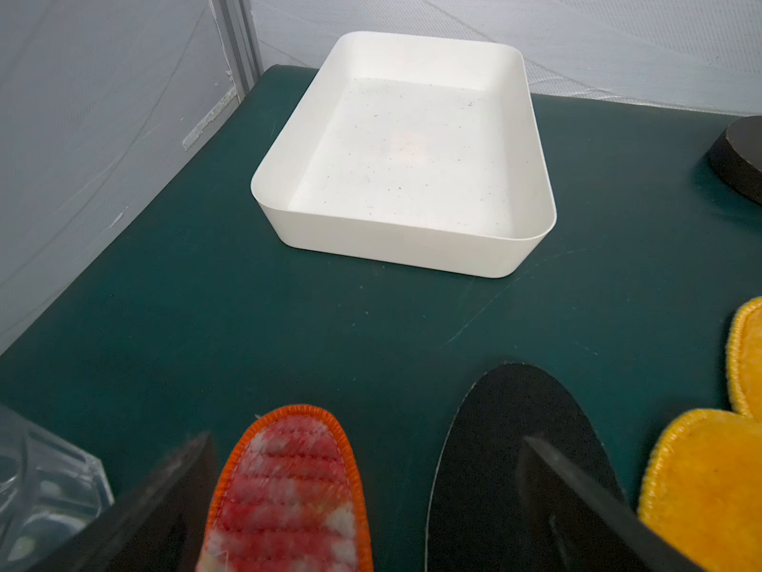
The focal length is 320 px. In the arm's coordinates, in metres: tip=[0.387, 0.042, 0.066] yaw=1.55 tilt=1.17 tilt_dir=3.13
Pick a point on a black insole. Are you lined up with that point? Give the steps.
Black insole: pixel (517, 403)
Where the gripper would land, going straight down: (371, 492)
Error right in the picture ≈ 0.071 m
Error up in the picture ≈ 0.033 m
Picture right, in the arm's axes = (cos(yaw), sin(yaw)) = (cos(1.55), sin(1.55)) = (0.021, 1.000)
Picture up, in the arm's axes = (-sin(yaw), cos(yaw)) = (-1.000, 0.021)
Move = error right · picture right + error up · picture up = 0.071 · (0.021, 1.000) + 0.033 · (-1.000, 0.021) = (-0.032, 0.072) m
New position = tip + move = (0.387, 0.042) + (-0.032, 0.072) = (0.355, 0.114) m
Distance to move = √((-0.032)² + 0.072²) = 0.079 m
Lined up (within 0.02 m)? 0.079 ≥ 0.02, so no
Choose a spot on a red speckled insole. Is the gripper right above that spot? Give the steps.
Red speckled insole: pixel (285, 515)
Where the gripper would land, going straight down: (371, 492)
Error right in the picture ≈ -0.034 m
Error up in the picture ≈ -0.008 m
Picture right, in the arm's axes = (cos(yaw), sin(yaw)) = (cos(1.55), sin(1.55)) = (0.021, 1.000)
Picture up, in the arm's axes = (-sin(yaw), cos(yaw)) = (-1.000, 0.021)
Move = error right · picture right + error up · picture up = -0.034 · (0.021, 1.000) + (-0.008) · (-1.000, 0.021) = (0.007, -0.034) m
New position = tip + move = (0.387, 0.042) + (0.007, -0.034) = (0.394, 0.008) m
Distance to move = √(0.007² + (-0.034)²) = 0.035 m
Lined up (within 0.02 m)? 0.035 ≥ 0.02, so no
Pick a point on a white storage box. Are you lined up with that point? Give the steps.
White storage box: pixel (403, 173)
Where the gripper would land, going straight down: (371, 492)
Error right in the picture ≈ 0.029 m
Error up in the picture ≈ 0.216 m
Picture right, in the arm's axes = (cos(yaw), sin(yaw)) = (cos(1.55), sin(1.55)) = (0.021, 1.000)
Picture up, in the arm's axes = (-sin(yaw), cos(yaw)) = (-1.000, 0.021)
Move = error right · picture right + error up · picture up = 0.029 · (0.021, 1.000) + 0.216 · (-1.000, 0.021) = (-0.215, 0.034) m
New position = tip + move = (0.387, 0.042) + (-0.215, 0.034) = (0.172, 0.076) m
Distance to move = √((-0.215)² + 0.034²) = 0.218 m
Lined up (within 0.02 m)? 0.218 ≥ 0.02, so no
